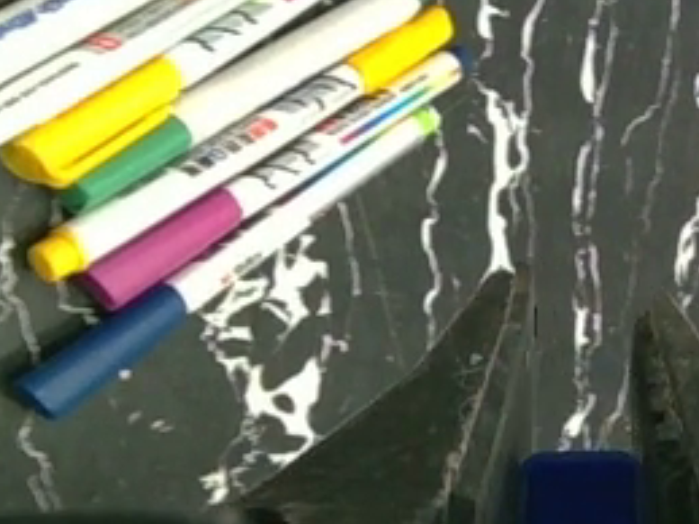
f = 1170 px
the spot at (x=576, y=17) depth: 16.4 inches.
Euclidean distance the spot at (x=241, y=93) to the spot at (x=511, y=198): 5.4 inches.
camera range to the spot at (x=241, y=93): 11.6 inches.
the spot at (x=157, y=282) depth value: 11.4 inches.
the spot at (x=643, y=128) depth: 18.3 inches.
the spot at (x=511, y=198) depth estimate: 15.9 inches.
